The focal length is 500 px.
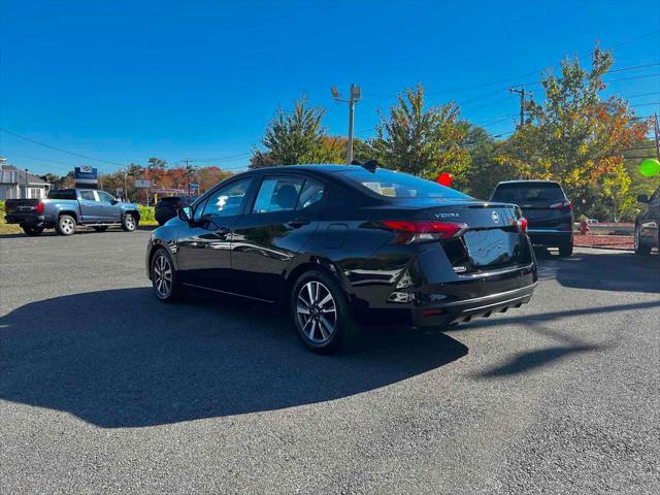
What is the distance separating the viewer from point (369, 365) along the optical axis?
3.98 m

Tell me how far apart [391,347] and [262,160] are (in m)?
27.3

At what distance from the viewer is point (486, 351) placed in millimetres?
4391

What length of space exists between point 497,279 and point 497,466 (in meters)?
1.74

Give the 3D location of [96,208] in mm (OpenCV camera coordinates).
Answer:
(-9560, -1583, 20312)

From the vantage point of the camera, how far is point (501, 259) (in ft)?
13.4

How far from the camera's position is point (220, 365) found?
3961mm

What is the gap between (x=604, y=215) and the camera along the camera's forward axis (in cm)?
5125

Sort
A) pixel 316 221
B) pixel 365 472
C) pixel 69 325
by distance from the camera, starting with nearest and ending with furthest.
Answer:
pixel 365 472 < pixel 316 221 < pixel 69 325

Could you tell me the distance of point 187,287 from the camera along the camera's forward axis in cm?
579

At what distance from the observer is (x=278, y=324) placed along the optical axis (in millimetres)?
5238

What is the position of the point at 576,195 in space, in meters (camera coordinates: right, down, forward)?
(12.92, -2.72, 25.95)

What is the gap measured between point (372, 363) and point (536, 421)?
1.36m

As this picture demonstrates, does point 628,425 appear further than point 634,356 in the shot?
No

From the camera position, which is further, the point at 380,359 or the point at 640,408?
the point at 380,359

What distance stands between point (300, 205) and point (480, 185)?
5610 centimetres

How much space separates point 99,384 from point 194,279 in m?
2.15

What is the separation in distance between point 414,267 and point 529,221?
7545 millimetres

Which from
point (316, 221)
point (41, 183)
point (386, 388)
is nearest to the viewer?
point (386, 388)

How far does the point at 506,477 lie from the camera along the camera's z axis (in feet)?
7.90

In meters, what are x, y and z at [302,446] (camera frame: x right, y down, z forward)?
(-0.15, 1.09, 2.73)

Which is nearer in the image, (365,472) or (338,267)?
(365,472)

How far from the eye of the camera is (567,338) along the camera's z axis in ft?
15.7
